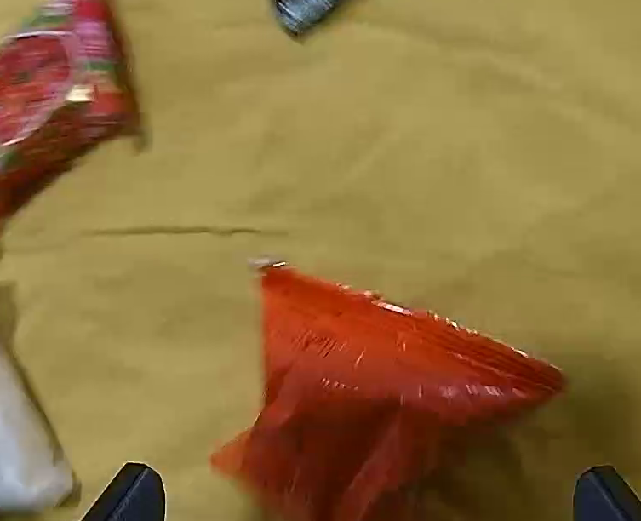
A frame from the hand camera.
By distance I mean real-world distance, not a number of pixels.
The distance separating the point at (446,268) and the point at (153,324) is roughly 11 centimeters.
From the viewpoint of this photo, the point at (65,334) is 20 centimeters away.
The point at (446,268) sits 15 centimeters from the camera.
